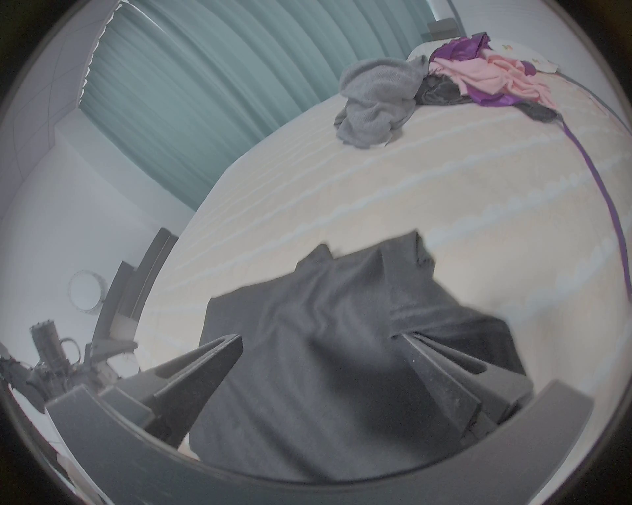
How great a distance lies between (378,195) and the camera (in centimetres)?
17.8

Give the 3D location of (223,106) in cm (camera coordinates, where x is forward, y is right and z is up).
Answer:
(105.8, -78.3, 124.9)

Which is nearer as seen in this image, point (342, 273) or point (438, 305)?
point (438, 305)

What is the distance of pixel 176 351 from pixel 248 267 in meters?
0.244

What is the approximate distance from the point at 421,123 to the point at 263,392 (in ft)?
1.335

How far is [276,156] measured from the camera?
20.15 inches

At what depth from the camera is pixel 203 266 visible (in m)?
0.357

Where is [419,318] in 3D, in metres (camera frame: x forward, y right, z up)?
(0.089, 0.062, -0.039)

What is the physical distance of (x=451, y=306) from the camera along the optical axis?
8.7 cm

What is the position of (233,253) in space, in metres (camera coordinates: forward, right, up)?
(0.293, -0.150, -0.001)

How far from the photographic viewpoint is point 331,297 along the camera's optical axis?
0.132 meters

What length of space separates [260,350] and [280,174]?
0.366 m

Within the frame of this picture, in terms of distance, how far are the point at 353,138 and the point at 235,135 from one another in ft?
5.248

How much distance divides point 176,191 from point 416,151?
2.777 metres

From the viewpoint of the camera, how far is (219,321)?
0.640ft

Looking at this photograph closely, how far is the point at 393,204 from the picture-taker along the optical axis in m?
0.161

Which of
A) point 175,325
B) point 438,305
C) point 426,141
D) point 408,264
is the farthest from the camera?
point 175,325

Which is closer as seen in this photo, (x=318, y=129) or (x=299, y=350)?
(x=299, y=350)

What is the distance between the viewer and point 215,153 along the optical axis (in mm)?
1443

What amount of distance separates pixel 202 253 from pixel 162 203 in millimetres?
2351

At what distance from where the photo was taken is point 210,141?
4.379 ft

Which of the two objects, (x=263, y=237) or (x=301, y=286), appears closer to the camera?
(x=301, y=286)

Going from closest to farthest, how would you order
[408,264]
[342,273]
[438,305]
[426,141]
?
[438,305], [408,264], [342,273], [426,141]
